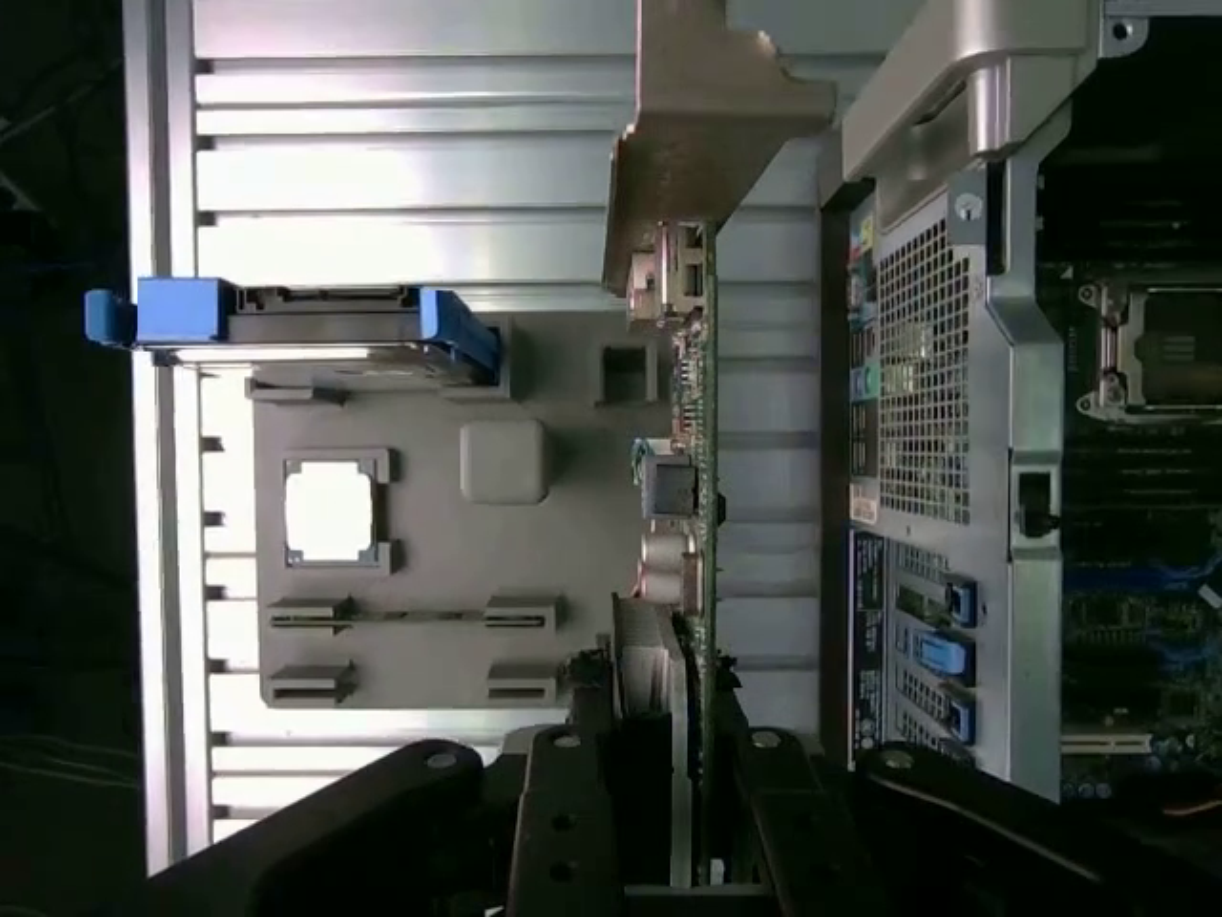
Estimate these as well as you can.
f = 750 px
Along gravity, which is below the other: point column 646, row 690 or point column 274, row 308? point column 274, row 308
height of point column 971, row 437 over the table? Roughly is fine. about 13 centimeters
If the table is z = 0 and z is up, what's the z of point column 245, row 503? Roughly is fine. about 0 centimeters
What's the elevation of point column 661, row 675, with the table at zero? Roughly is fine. about 26 centimeters
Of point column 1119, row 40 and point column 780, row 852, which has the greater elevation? point column 780, row 852
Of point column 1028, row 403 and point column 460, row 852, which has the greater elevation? point column 460, row 852
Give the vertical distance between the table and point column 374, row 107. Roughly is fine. about 0 centimeters
